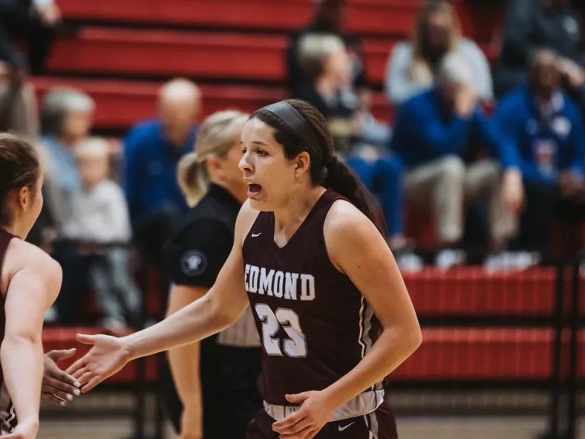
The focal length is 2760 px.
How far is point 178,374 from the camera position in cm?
820

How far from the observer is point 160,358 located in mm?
11710

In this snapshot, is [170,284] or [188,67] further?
[188,67]

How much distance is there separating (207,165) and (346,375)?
2.19 metres

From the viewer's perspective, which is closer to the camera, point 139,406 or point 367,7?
point 139,406

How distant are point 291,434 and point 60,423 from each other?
6.65 m

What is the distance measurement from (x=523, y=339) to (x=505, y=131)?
3357 millimetres

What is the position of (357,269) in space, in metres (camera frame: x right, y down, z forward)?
(0.15, 0.12, 6.54)

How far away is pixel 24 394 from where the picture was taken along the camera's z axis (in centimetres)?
543

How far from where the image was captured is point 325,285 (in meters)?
6.61

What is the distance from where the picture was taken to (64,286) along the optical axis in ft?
42.5

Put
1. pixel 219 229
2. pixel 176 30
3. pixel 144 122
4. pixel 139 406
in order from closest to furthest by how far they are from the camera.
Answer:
pixel 219 229 → pixel 139 406 → pixel 144 122 → pixel 176 30

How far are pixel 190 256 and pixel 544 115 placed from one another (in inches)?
359

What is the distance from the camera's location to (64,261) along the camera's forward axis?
13.0m

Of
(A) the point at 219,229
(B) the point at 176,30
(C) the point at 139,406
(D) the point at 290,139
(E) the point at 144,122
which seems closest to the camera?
(D) the point at 290,139

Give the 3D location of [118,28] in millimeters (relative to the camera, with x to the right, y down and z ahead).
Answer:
(-1250, -1370, 19822)

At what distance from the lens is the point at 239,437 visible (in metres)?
8.31

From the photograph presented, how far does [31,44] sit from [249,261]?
11089 millimetres

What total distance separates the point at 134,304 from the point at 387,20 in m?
8.35

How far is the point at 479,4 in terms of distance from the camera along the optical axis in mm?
21149

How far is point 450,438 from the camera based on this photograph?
13.6 meters

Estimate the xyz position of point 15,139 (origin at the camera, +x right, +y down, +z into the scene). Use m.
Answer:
(-0.60, -0.17, 6.02)
